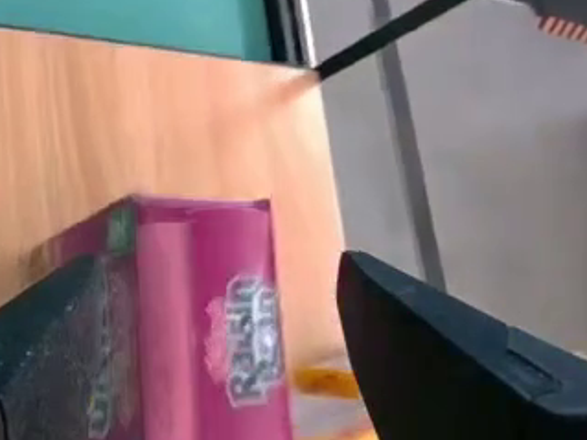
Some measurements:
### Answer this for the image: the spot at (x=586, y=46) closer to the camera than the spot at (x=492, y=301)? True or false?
False.

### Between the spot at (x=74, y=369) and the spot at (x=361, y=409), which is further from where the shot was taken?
spot at (x=361, y=409)

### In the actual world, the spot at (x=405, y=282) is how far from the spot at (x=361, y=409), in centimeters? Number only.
11.5

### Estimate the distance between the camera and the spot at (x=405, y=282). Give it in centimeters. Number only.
9.5

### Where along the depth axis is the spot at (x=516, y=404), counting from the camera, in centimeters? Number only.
6.7

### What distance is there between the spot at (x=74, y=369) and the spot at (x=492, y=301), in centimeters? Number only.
184.6

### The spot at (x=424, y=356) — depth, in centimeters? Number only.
8.3

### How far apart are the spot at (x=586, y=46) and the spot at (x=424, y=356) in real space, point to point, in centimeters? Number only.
266.2

